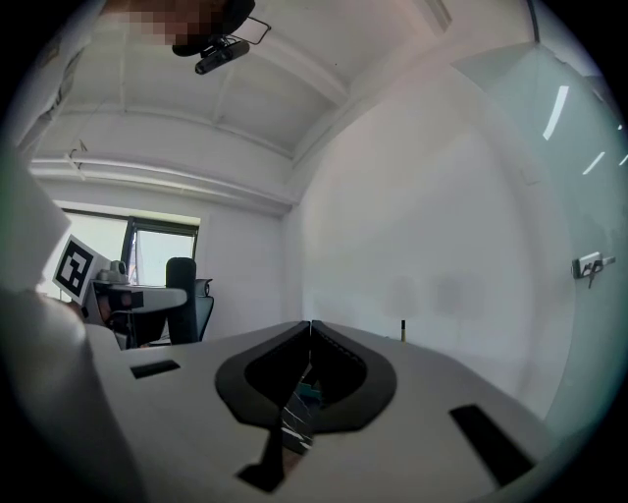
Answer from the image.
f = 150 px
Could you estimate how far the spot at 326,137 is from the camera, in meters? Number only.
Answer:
1.607
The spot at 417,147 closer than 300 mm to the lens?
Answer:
nope
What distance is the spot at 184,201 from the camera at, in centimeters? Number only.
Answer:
135.6
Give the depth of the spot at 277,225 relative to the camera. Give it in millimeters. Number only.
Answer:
2027
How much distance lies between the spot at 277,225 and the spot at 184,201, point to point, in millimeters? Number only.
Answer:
1212
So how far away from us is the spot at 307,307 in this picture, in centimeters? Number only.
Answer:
143.3
